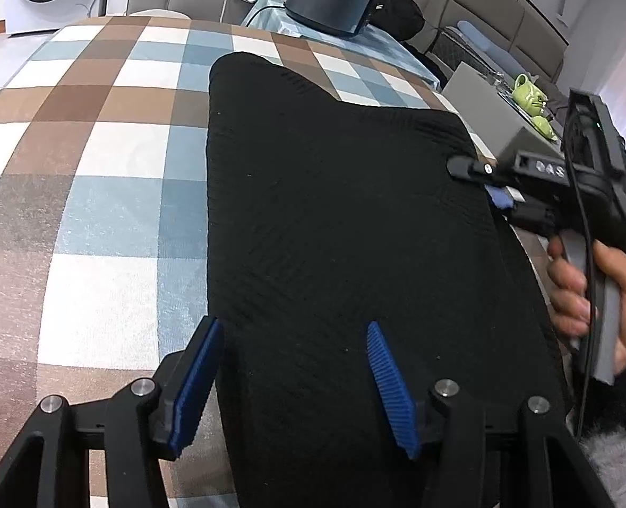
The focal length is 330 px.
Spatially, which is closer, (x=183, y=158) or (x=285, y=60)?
(x=183, y=158)

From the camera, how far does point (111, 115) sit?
222mm

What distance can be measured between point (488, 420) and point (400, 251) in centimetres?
14.6

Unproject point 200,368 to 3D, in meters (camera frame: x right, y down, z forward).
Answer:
(-0.033, 0.035, 0.090)

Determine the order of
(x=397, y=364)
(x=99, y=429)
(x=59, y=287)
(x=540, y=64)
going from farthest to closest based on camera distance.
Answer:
(x=540, y=64)
(x=59, y=287)
(x=397, y=364)
(x=99, y=429)

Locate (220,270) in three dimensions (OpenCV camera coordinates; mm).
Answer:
(-47, 9, 160)

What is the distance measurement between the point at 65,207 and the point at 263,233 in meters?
0.13

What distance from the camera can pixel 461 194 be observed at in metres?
0.25

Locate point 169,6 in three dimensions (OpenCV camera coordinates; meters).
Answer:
(-0.638, -1.125, 1.053)

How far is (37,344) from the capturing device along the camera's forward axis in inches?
4.61

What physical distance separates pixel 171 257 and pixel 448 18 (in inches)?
105.19

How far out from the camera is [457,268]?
0.21 m

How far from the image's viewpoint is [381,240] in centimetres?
20.6

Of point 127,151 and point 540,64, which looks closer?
point 127,151

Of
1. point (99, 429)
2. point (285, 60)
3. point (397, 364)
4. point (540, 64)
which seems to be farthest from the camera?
point (540, 64)

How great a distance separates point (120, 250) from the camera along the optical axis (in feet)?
0.55

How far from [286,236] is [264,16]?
3.707 feet

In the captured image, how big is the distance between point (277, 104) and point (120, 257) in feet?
0.58

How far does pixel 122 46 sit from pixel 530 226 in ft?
1.64

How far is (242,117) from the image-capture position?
0.23 meters

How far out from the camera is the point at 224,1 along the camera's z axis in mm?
1093

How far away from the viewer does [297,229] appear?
19.0 cm

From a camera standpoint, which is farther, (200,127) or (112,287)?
(200,127)
